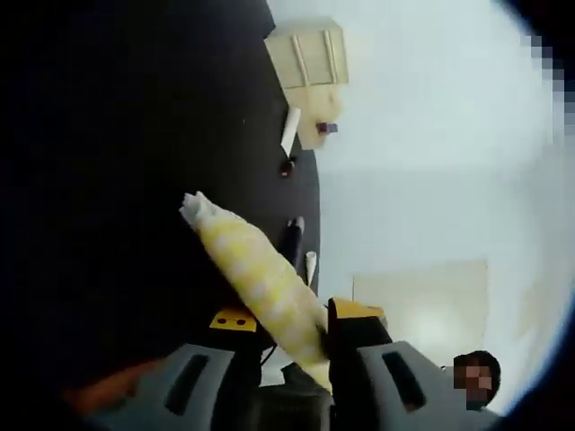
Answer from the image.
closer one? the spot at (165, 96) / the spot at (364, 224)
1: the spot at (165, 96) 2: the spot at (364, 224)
1
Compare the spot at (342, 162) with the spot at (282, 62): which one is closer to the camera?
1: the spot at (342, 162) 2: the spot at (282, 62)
2
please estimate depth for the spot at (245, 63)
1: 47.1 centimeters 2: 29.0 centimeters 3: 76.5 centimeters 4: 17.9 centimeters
4
